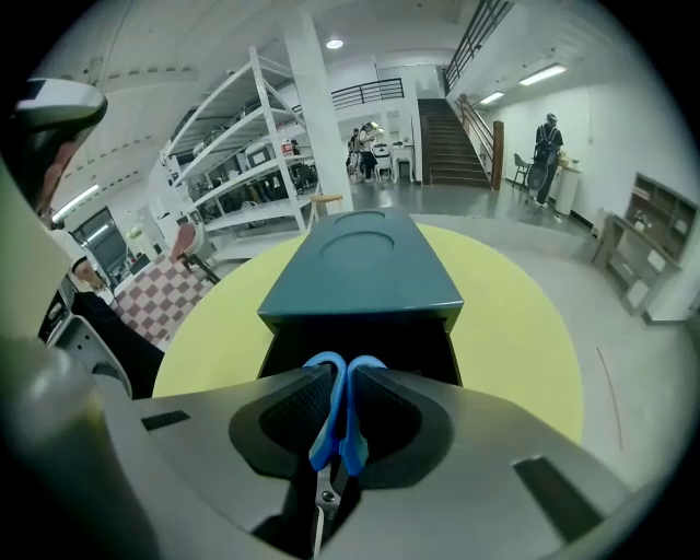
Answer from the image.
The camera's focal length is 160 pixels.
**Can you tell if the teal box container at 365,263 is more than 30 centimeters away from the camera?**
no

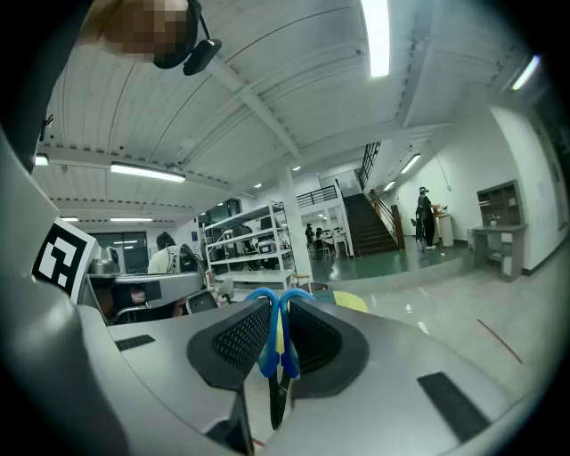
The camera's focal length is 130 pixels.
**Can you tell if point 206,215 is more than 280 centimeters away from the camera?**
yes

